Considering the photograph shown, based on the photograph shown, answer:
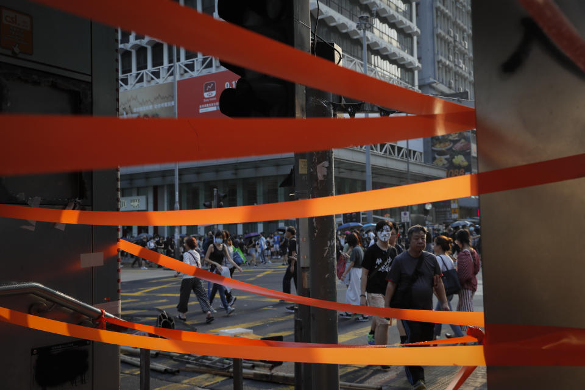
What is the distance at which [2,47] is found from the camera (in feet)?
9.91

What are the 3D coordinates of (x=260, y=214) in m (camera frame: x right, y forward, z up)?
(-0.16, 2.34, -0.09)

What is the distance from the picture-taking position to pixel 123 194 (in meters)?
48.1

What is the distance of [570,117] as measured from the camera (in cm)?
125

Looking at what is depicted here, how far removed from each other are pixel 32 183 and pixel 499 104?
2989mm

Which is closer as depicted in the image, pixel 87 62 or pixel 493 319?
pixel 493 319

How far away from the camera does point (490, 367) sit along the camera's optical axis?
1394 millimetres

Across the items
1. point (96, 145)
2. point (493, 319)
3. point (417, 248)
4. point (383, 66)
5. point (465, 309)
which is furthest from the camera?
point (383, 66)

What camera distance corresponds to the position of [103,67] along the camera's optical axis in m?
3.66

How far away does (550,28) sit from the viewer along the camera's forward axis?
1245 millimetres

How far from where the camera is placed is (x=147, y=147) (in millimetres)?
1219

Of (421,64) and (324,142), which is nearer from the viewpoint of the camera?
(324,142)

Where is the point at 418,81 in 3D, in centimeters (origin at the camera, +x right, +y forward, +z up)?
(1741, 6556, 1556)

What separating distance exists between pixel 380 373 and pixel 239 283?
3740 millimetres

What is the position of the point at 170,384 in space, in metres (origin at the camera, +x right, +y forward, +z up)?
(-1.48, 5.77, -2.29)

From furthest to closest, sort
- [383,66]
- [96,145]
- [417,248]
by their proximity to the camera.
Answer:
[383,66] → [417,248] → [96,145]

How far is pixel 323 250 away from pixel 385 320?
2595mm

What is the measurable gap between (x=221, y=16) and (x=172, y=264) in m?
1.93

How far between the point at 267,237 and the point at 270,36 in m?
32.7

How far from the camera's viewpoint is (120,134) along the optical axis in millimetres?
1160

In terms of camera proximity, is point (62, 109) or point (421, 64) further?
point (421, 64)

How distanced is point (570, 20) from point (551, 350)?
866mm

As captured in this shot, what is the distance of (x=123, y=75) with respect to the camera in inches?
1868
